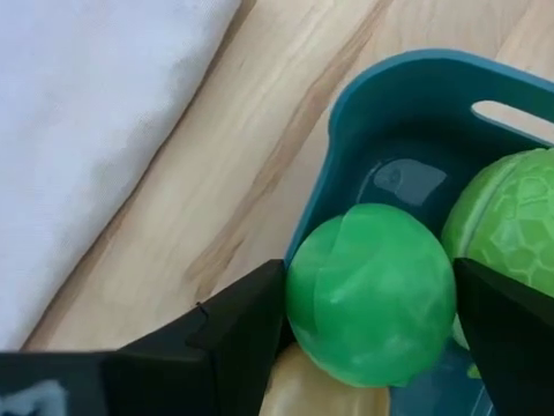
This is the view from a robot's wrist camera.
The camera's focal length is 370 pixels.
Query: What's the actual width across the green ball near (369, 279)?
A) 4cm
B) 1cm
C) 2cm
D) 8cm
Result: A)
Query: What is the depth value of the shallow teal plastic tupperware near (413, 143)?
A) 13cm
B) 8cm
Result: A)
